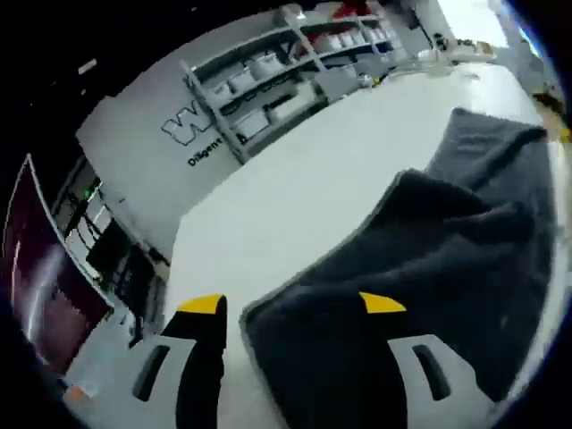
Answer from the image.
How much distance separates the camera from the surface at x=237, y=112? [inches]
The camera is 93.4 in from the surface at x=237, y=112.

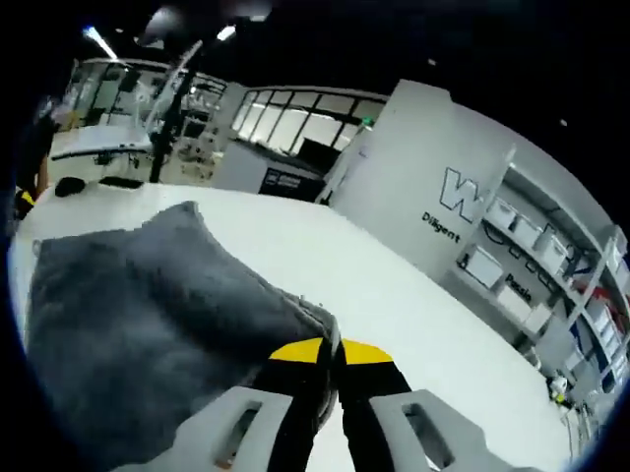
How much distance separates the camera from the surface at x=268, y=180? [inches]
The camera is 82.5 in from the surface at x=268, y=180.

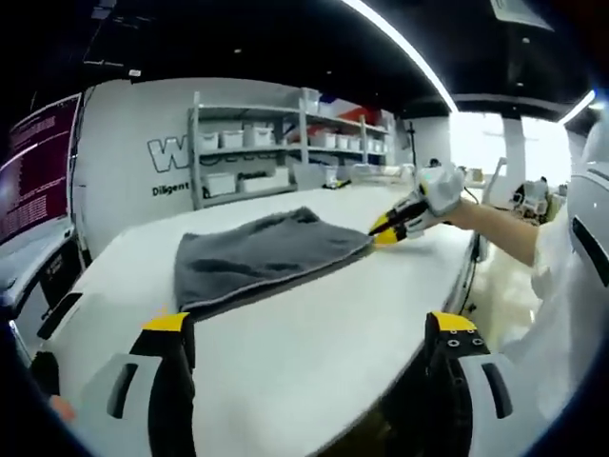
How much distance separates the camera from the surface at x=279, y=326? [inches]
The camera is 7.5 in from the surface at x=279, y=326.

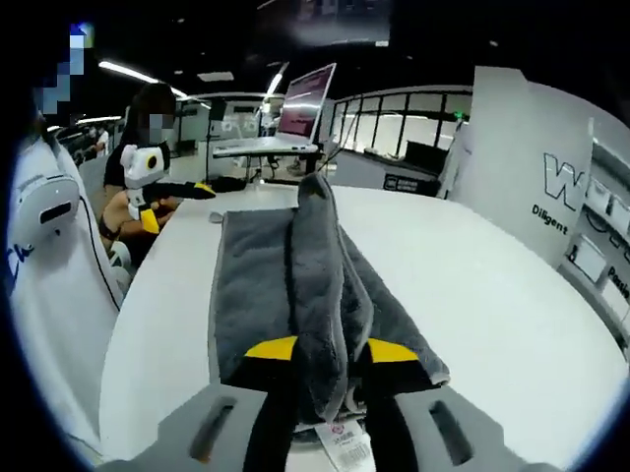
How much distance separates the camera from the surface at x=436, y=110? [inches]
The camera is 117.4 in from the surface at x=436, y=110.

